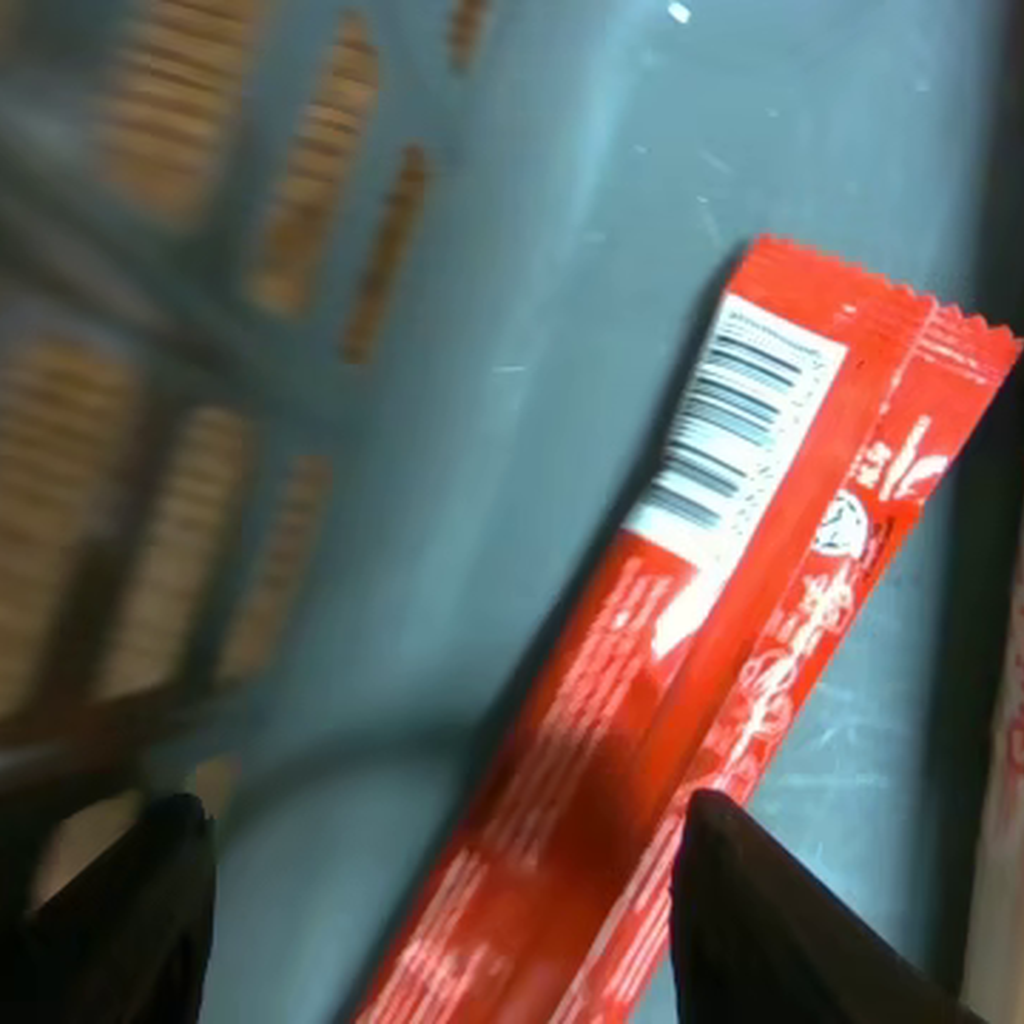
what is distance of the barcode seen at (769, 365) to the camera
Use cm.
Looks like 11.1 cm.
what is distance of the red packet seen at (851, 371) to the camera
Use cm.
Looks like 10.9 cm.
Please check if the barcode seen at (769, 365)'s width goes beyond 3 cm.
no
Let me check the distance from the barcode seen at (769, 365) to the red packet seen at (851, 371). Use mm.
About 9 mm.
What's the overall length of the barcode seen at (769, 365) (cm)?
It measures roughly 3.0 cm.
